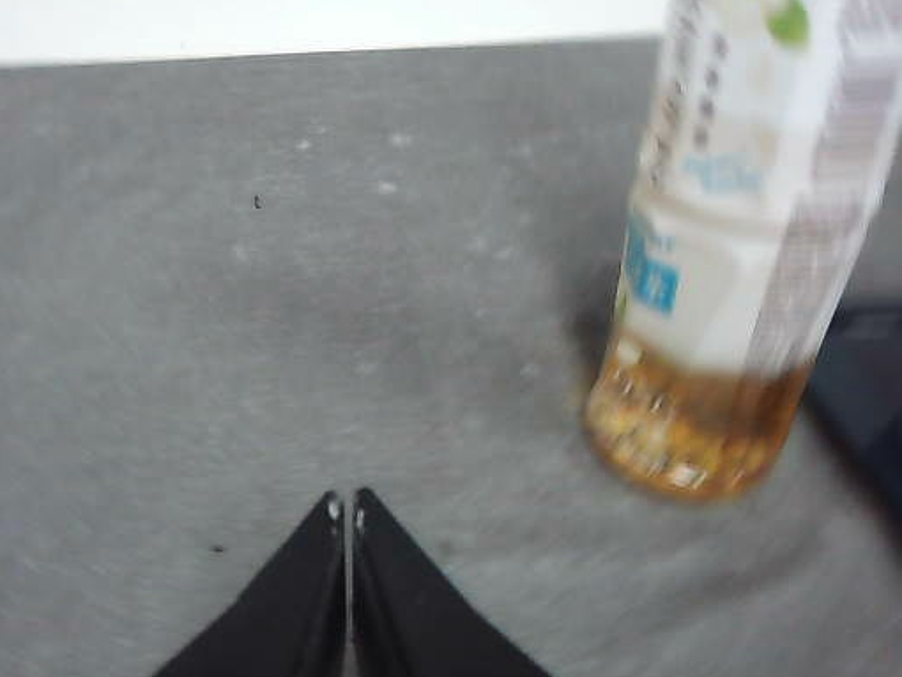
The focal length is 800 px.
The pale tea bottle at pixel [734, 214], left of the hand or right of it?
Answer: Right.
on the wrist cam picture how far up or down is the pale tea bottle at pixel [734, 214] from where the fingers aim
Measure in cm.
Answer: Up: 2.3 centimetres.
How far is the pale tea bottle at pixel [734, 214] in front of your fingers, counting only the direction they point, in cm?
Answer: 10.5 centimetres.
